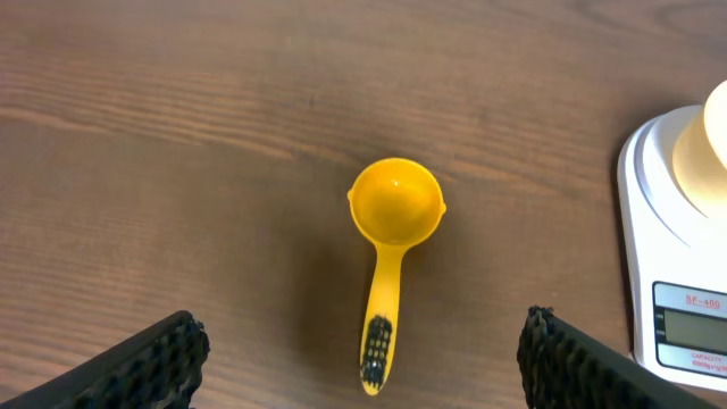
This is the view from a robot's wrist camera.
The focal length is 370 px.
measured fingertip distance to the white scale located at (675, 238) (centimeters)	27.8
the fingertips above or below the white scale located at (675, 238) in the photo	below
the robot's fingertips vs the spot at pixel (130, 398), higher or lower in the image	higher
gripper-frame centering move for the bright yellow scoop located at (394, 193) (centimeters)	2.1 to the right; 4.0 down
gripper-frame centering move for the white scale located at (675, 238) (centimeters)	22.2 to the right; 6.4 down
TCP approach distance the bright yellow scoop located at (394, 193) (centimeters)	17.8
